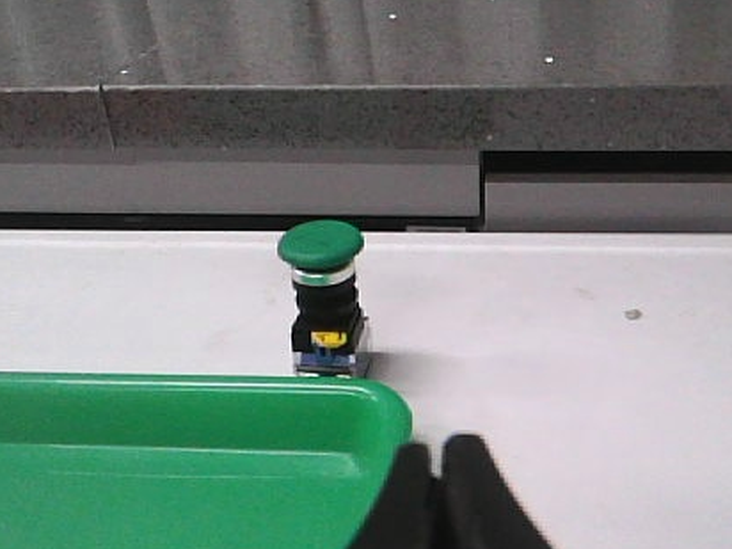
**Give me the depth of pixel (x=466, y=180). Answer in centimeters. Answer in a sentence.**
The estimated depth of pixel (x=466, y=180) from the camera is 54.4 centimeters.

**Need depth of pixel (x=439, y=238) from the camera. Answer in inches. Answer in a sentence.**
In this image, the depth of pixel (x=439, y=238) is roughly 21.4 inches.

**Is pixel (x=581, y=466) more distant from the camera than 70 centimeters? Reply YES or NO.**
NO

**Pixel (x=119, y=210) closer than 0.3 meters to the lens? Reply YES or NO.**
NO

